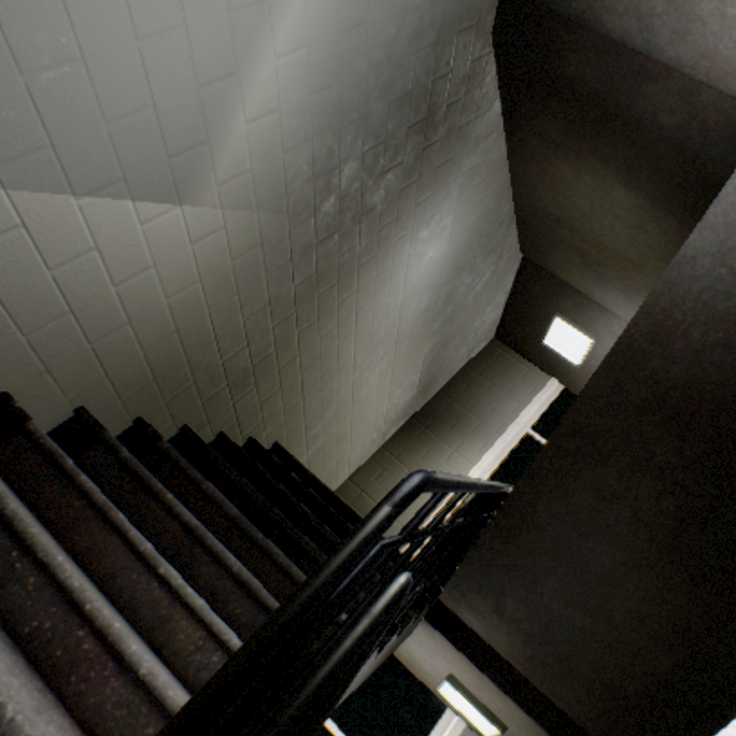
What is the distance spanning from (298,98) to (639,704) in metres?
3.40

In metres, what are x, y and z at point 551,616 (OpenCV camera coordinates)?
(1.03, 1.38, 3.15)

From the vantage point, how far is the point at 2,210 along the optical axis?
179 cm

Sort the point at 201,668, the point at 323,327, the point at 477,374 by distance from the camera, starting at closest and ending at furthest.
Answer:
1. the point at 201,668
2. the point at 323,327
3. the point at 477,374

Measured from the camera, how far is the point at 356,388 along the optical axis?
4674 millimetres

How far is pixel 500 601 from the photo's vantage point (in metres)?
3.32

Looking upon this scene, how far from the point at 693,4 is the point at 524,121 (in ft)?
4.75

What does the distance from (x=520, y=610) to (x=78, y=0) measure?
3.31m

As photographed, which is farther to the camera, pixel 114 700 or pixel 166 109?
pixel 166 109

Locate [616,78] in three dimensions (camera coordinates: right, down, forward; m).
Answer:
(1.24, -1.44, 2.70)

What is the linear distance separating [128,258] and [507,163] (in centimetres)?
302

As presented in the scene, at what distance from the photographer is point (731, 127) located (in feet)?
8.05

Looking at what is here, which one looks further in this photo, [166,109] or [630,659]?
[630,659]

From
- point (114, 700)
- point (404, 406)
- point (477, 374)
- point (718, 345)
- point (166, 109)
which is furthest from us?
point (477, 374)

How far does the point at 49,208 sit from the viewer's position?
1887 mm

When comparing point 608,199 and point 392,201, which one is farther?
point 608,199

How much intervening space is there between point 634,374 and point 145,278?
2.16m

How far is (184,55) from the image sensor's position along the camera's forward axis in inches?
74.2

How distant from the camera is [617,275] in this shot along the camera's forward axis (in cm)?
459

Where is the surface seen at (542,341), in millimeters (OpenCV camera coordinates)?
(2059, -310, 6532)

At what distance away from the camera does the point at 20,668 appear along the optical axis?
135cm

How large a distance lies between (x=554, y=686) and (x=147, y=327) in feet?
9.57

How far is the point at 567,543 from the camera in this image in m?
2.99
